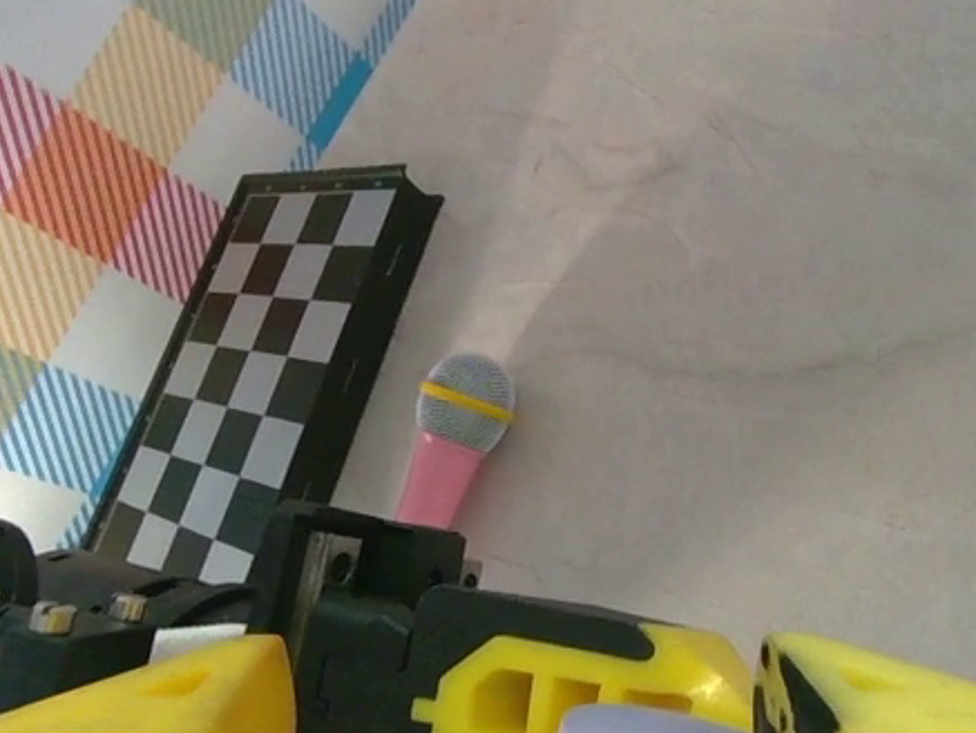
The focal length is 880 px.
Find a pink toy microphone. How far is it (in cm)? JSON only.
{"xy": [465, 396], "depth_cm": 45.2}
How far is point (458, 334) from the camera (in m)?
0.54
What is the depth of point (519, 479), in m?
0.47
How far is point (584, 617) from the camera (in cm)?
13.9
